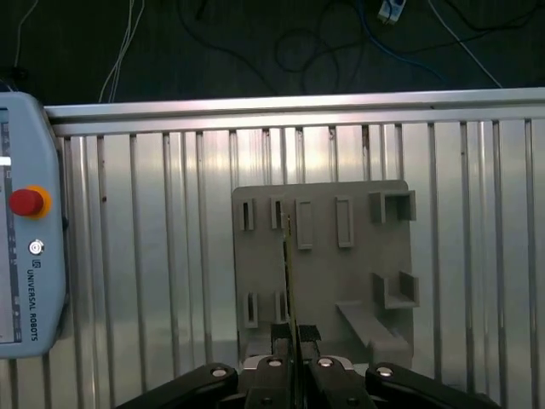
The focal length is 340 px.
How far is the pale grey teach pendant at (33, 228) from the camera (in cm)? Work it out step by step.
True size ≈ 28.9 cm
Opposite edges: (33, 97), (33, 356)
Apparent size = 356 - 97 = 259 px
Depth = focal length × true size / apparent size = 340 × 28.9 / 259 = 37.9 cm
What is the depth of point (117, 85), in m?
1.264
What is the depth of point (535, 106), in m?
0.401
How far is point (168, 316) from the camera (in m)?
0.404
